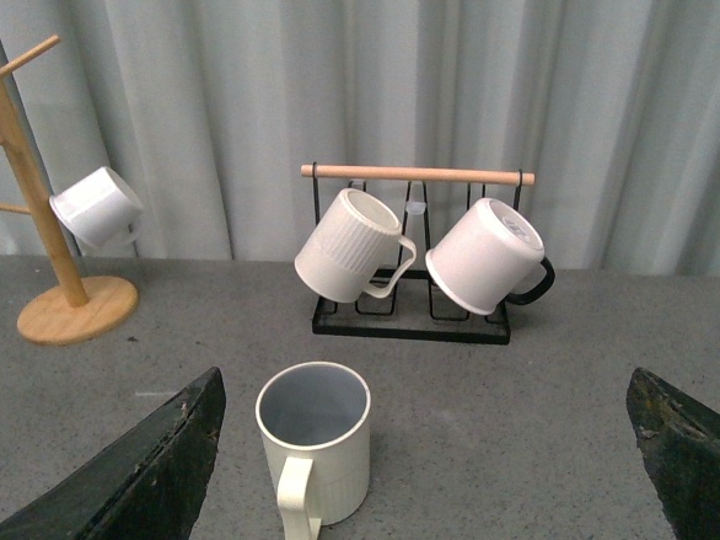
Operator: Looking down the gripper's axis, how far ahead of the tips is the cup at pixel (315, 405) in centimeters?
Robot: Approximately 21.7 cm
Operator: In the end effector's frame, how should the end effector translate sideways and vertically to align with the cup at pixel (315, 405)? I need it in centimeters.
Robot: Left 6.0 cm, down 22.8 cm
